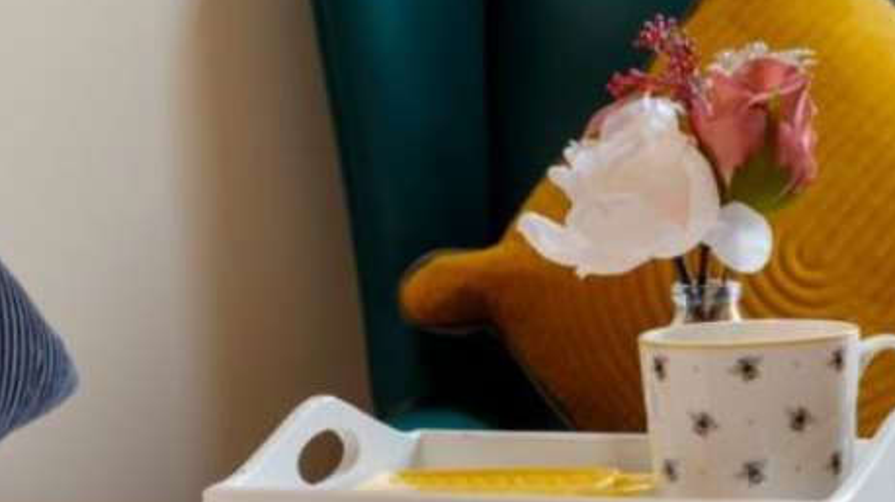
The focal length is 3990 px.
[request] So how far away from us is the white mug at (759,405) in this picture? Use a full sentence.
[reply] Along the camera's viewing axis, the white mug at (759,405) is 6.1 feet out.
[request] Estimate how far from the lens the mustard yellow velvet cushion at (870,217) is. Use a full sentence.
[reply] The mustard yellow velvet cushion at (870,217) is at a depth of 8.7 feet.
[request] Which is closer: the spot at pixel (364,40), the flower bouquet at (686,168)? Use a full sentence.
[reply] Of the flower bouquet at (686,168) and the spot at pixel (364,40), the one nearer the lens is the flower bouquet at (686,168).
